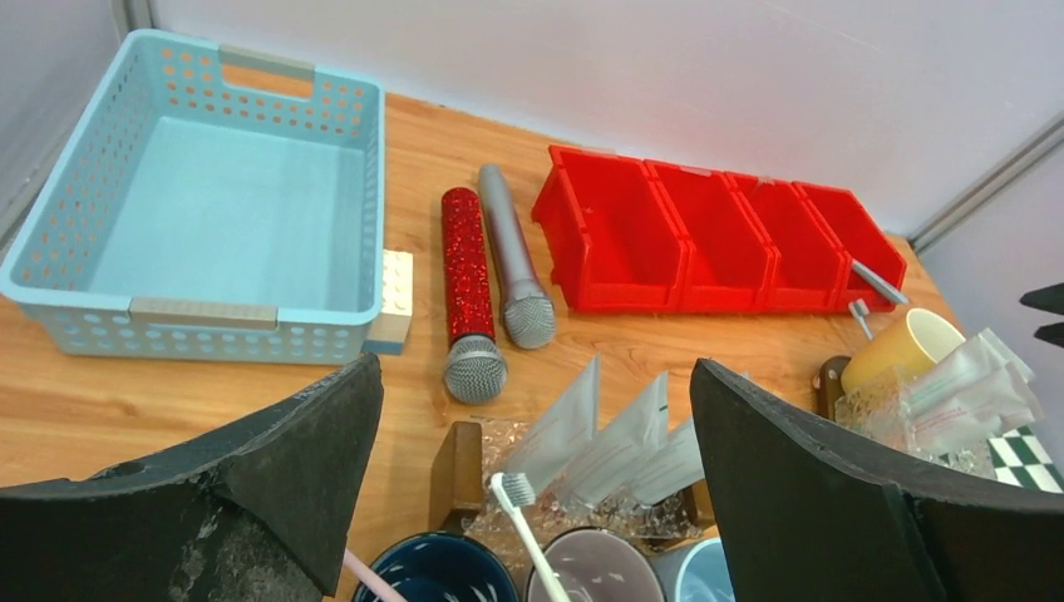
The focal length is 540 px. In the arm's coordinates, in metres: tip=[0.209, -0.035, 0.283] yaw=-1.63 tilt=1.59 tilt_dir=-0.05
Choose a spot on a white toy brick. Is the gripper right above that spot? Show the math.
White toy brick: pixel (389, 329)
Where the gripper would land: (412, 567)
Gap right in the picture ≈ -0.040 m
Gap up in the picture ≈ 0.176 m
Picture right, in the arm's axes = (cos(yaw), sin(yaw)) = (cos(-1.63), sin(-1.63)) = (-0.059, -0.998)
Picture up, in the arm's axes = (-sin(yaw), cos(yaw)) = (0.998, -0.059)
Move = gap right × picture right + gap up × picture up = -0.040 × (-0.059, -0.998) + 0.176 × (0.998, -0.059) = (0.178, 0.030) m
New position = tip + move = (0.209, -0.035) + (0.178, 0.030) = (0.387, -0.005) m
Distance to move = √(0.178² + 0.030²) = 0.181 m
Lined up (within 0.02 m)? 0.181 ≥ 0.02, so no
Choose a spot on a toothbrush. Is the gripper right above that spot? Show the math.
Toothbrush: pixel (511, 488)
Where the gripper would land: (412, 567)
Gap right in the picture ≈ 0.033 m
Gap up in the picture ≈ 0.021 m
Picture right, in the arm's axes = (cos(yaw), sin(yaw)) = (cos(-1.63), sin(-1.63)) = (-0.059, -0.998)
Picture up, in the arm's axes = (-sin(yaw), cos(yaw)) = (0.998, -0.059)
Move = gap right × picture right + gap up × picture up = 0.033 × (-0.059, -0.998) + 0.021 × (0.998, -0.059) = (0.019, -0.034) m
New position = tip + move = (0.209, -0.035) + (0.019, -0.034) = (0.228, -0.069) m
Distance to move = √(0.019² + (-0.034)²) = 0.039 m
Lined up (within 0.02 m)? 0.039 ≥ 0.02, so no
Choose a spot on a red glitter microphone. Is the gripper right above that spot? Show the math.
Red glitter microphone: pixel (474, 370)
Where the gripper would land: (412, 567)
Gap right in the picture ≈ 0.028 m
Gap up in the picture ≈ 0.150 m
Picture right, in the arm's axes = (cos(yaw), sin(yaw)) = (cos(-1.63), sin(-1.63)) = (-0.059, -0.998)
Picture up, in the arm's axes = (-sin(yaw), cos(yaw)) = (0.998, -0.059)
Move = gap right × picture right + gap up × picture up = 0.028 × (-0.059, -0.998) + 0.150 × (0.998, -0.059) = (0.148, -0.037) m
New position = tip + move = (0.209, -0.035) + (0.148, -0.037) = (0.357, -0.072) m
Distance to move = √(0.148² + (-0.037)²) = 0.153 m
Lined up (within 0.02 m)? 0.153 ≥ 0.02, so no
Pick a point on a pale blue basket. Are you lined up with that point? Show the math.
Pale blue basket: pixel (197, 250)
Where the gripper would land: (412, 567)
Gap right in the picture ≈ -0.206 m
Gap up in the picture ≈ 0.239 m
Picture right, in the arm's axes = (cos(yaw), sin(yaw)) = (cos(-1.63), sin(-1.63)) = (-0.059, -0.998)
Picture up, in the arm's axes = (-sin(yaw), cos(yaw)) = (0.998, -0.059)
Move = gap right × picture right + gap up × picture up = -0.206 × (-0.059, -0.998) + 0.239 × (0.998, -0.059) = (0.251, 0.191) m
New position = tip + move = (0.209, -0.035) + (0.251, 0.191) = (0.460, 0.156) m
Distance to move = √(0.251² + 0.191²) = 0.315 m
Lined up (within 0.02 m)? 0.315 ≥ 0.02, so no
